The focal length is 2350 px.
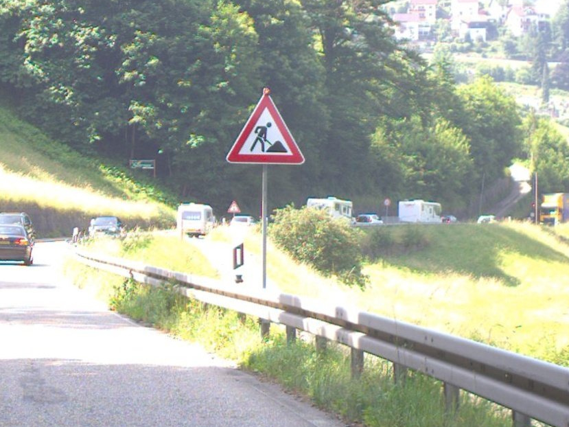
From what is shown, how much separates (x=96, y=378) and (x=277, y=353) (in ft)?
7.92

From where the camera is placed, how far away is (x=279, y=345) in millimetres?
24592

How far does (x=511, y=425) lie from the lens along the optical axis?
13556 mm

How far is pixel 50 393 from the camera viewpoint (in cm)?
1960

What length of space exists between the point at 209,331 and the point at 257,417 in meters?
11.2

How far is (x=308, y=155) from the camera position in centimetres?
2515

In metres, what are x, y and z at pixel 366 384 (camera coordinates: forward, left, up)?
(18.54, -0.64, -1.34)

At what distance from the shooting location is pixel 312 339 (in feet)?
72.9

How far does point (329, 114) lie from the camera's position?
25.1 meters

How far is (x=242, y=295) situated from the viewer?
92.6 ft

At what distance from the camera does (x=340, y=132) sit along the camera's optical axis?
2527 centimetres

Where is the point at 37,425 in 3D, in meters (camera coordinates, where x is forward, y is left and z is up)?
(16.73, 1.76, -1.51)

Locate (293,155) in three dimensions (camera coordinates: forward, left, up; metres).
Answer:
(25.14, -0.09, 0.62)

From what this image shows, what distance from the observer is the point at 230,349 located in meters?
26.1

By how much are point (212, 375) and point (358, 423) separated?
526 cm
